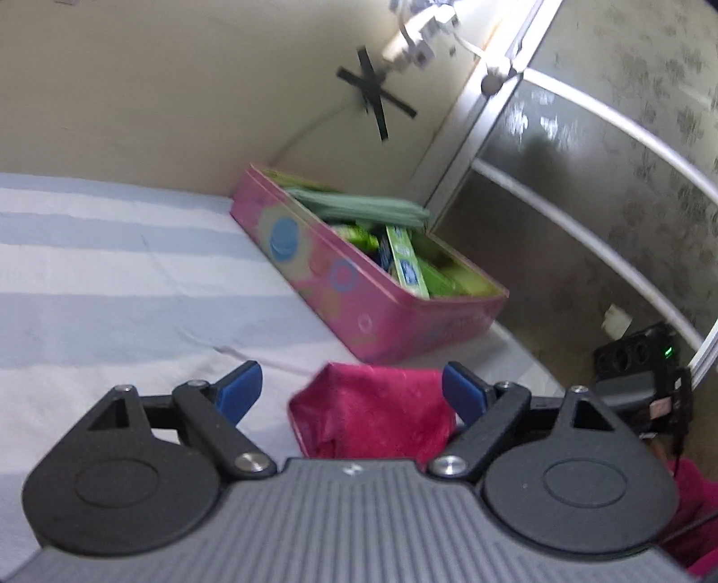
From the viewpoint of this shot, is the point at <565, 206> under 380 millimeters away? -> no
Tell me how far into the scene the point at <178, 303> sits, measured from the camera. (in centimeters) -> Roughly 18.7 centimeters from the viewpoint.
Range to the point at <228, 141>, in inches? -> 14.9 inches from the camera.
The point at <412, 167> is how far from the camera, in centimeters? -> The camera is 66.8 centimeters from the point at <412, 167>.
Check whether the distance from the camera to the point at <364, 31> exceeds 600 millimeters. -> no
